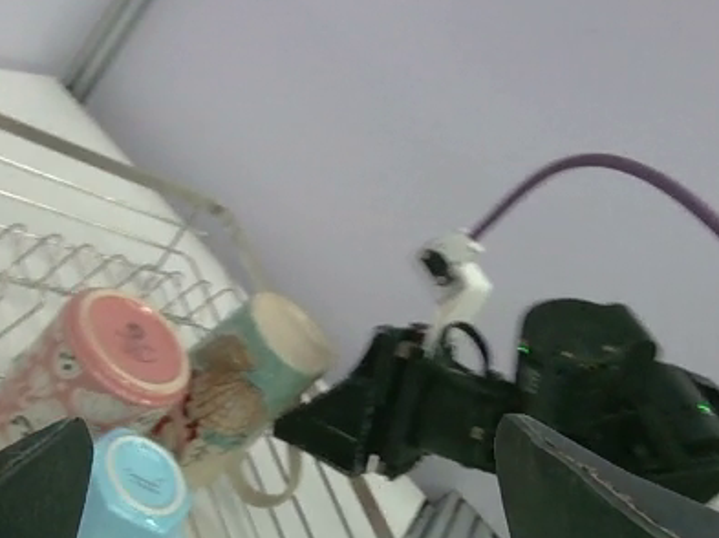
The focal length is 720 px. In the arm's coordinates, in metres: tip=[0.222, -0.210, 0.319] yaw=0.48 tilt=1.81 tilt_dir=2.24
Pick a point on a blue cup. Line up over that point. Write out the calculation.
Blue cup: pixel (139, 502)
Spot straight below the gripper: below the image
Gap right in the image ≈ 0.033 m
Gap up in the image ≈ 0.131 m
Image right, in the arm's axes = (cos(yaw), sin(yaw)) = (cos(0.48), sin(0.48)) = (0.887, 0.462)
Image up, in the arm's axes = (-sin(yaw), cos(yaw)) = (-0.462, 0.887)
Move = gap right × image right + gap up × image up = 0.033 × (0.887, 0.462) + 0.131 × (-0.462, 0.887) = (-0.031, 0.131) m
New position = tip + move = (0.222, -0.210) + (-0.031, 0.131) = (0.191, -0.079) m
Distance to move = √((-0.031)² + 0.131²) = 0.135 m
Lined up to begin with (within 0.02 m)? 0.135 ≥ 0.02, so no
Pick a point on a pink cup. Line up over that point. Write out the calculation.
Pink cup: pixel (107, 365)
Spot straight below the gripper: below the image
Gap right in the image ≈ -0.009 m
Gap up in the image ≈ 0.197 m
Image right, in the arm's axes = (cos(yaw), sin(yaw)) = (cos(0.48), sin(0.48)) = (0.887, 0.462)
Image up, in the arm's axes = (-sin(yaw), cos(yaw)) = (-0.462, 0.887)
Move = gap right × image right + gap up × image up = -0.009 × (0.887, 0.462) + 0.197 × (-0.462, 0.887) = (-0.099, 0.171) m
New position = tip + move = (0.222, -0.210) + (-0.099, 0.171) = (0.123, -0.039) m
Distance to move = √((-0.099)² + 0.171²) = 0.198 m
Lined up to begin with (within 0.02 m)? 0.198 ≥ 0.02, so no
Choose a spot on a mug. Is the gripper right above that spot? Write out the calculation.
Mug: pixel (266, 352)
Spot straight below the gripper: below the image
Gap right in the image ≈ 0.085 m
Gap up in the image ≈ 0.286 m
Image right, in the arm's axes = (cos(yaw), sin(yaw)) = (cos(0.48), sin(0.48)) = (0.887, 0.462)
Image up, in the arm's axes = (-sin(yaw), cos(yaw)) = (-0.462, 0.887)
Move = gap right × image right + gap up × image up = 0.085 × (0.887, 0.462) + 0.286 × (-0.462, 0.887) = (-0.057, 0.293) m
New position = tip + move = (0.222, -0.210) + (-0.057, 0.293) = (0.165, 0.083) m
Distance to move = √((-0.057)² + 0.293²) = 0.298 m
Lined up (within 0.02 m)? 0.298 ≥ 0.02, so no
